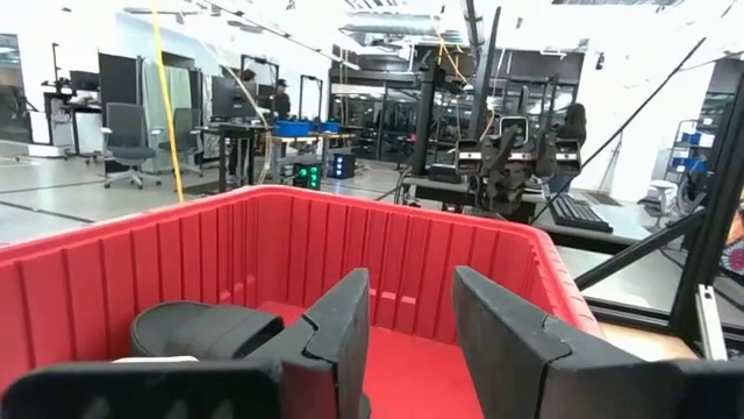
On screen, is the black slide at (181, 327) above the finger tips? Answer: no
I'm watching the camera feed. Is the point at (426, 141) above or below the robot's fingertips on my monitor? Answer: above
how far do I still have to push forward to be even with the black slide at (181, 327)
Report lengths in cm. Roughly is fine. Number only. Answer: 19
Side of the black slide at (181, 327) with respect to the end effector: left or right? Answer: left
